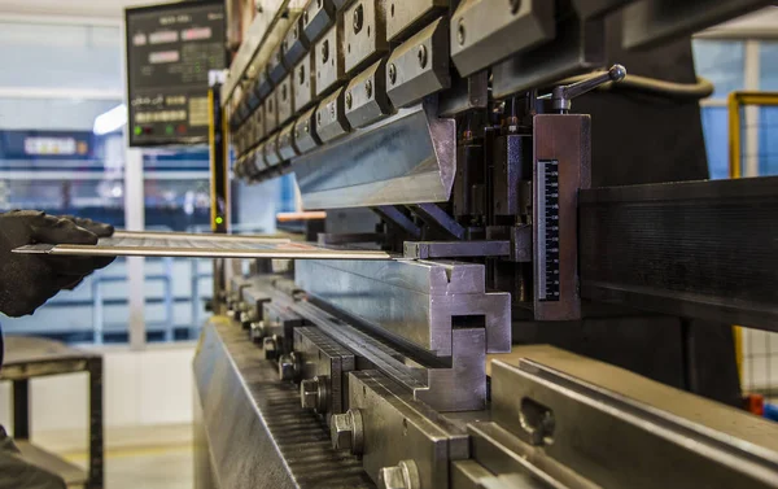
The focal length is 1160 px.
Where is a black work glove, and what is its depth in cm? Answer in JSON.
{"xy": [91, 226], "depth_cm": 146.2}
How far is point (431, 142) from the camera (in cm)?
96.9
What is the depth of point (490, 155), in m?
1.064
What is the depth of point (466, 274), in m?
0.923
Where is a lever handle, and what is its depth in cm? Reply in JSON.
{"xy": [584, 87], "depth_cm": 105.6}
